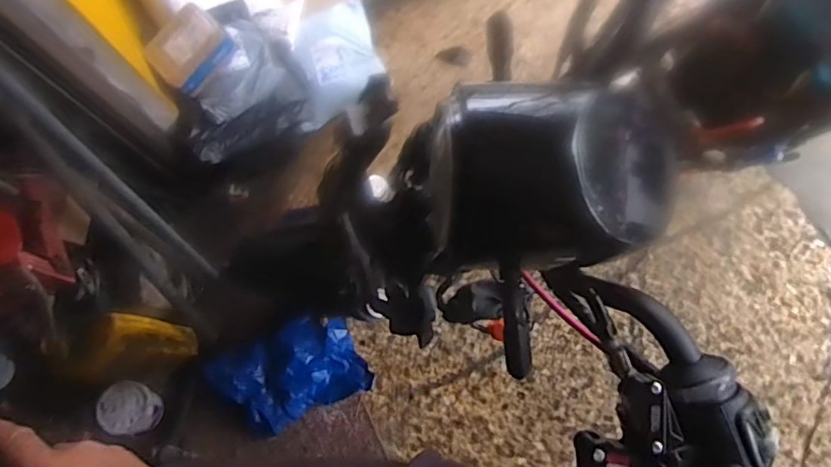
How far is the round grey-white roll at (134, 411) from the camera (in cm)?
133.7
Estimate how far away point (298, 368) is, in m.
1.316
